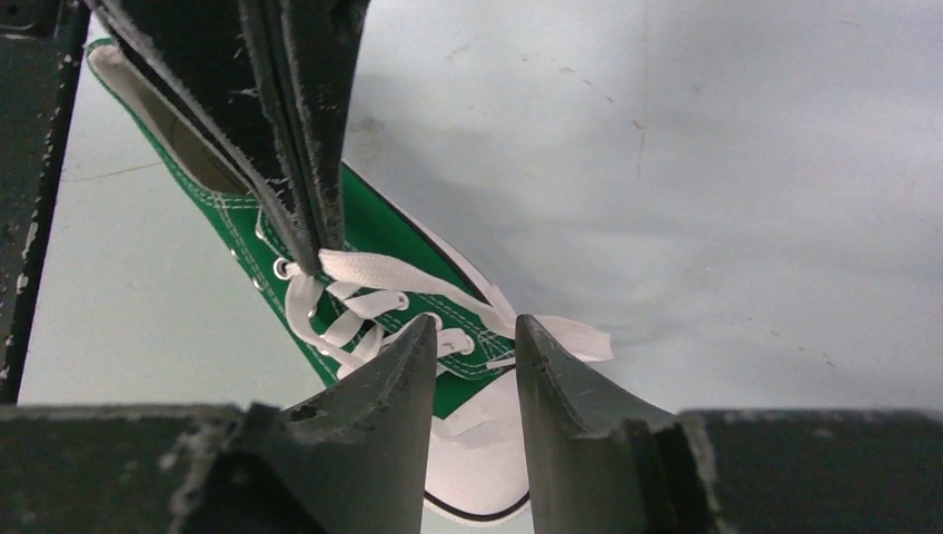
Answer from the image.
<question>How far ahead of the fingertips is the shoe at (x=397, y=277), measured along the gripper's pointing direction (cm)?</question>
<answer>0.6 centimetres</answer>
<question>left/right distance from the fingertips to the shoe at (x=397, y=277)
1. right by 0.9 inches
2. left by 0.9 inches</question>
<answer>2</answer>
